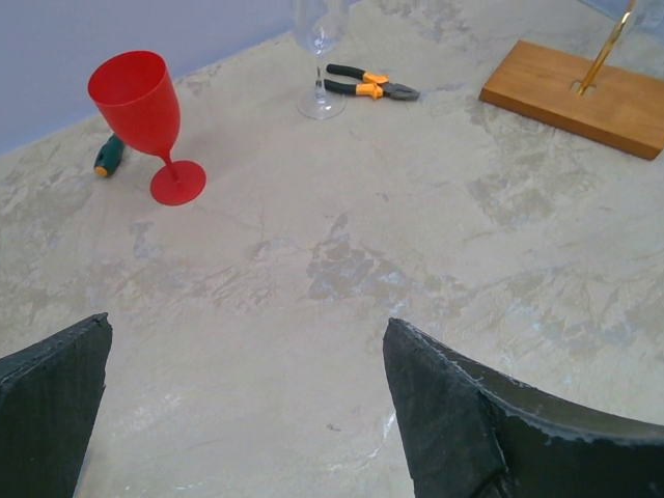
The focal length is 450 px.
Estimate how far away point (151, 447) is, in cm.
41.4
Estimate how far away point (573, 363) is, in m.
0.410
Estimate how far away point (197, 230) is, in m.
0.539
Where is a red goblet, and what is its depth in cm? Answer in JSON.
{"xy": [149, 111], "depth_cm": 44.0}
